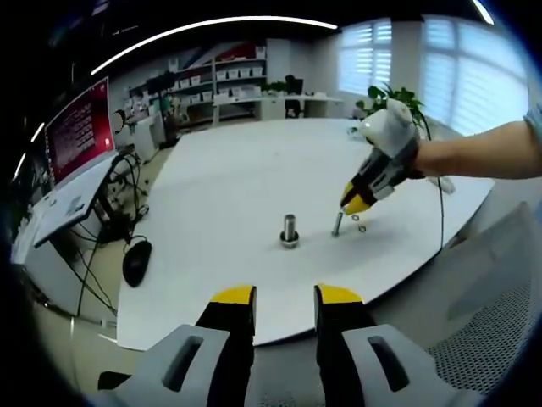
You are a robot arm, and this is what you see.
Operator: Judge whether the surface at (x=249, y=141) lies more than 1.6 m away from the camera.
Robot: Nope.
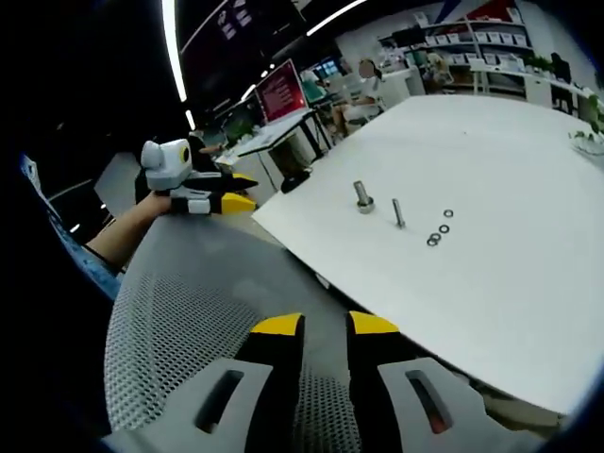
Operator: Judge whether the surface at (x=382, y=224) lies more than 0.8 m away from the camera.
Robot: Nope.
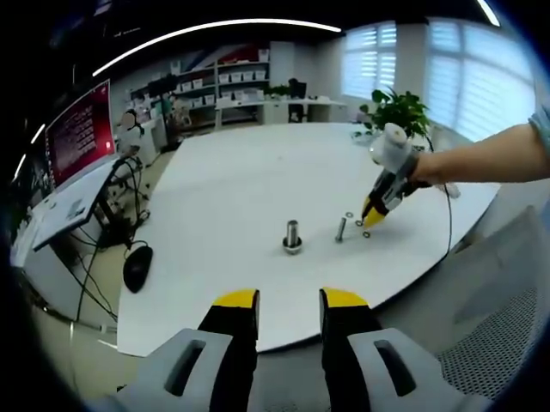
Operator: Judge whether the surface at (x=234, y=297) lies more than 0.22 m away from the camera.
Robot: Nope.
